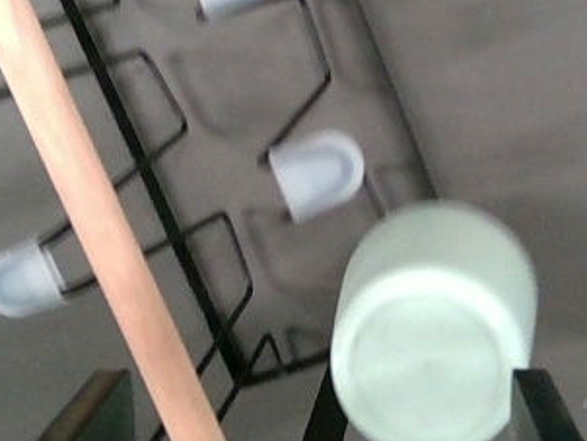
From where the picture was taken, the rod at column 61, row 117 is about 197 mm away.
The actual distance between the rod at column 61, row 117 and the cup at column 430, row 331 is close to 115 mm.
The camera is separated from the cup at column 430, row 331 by 213 mm.
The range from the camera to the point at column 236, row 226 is 387 mm.
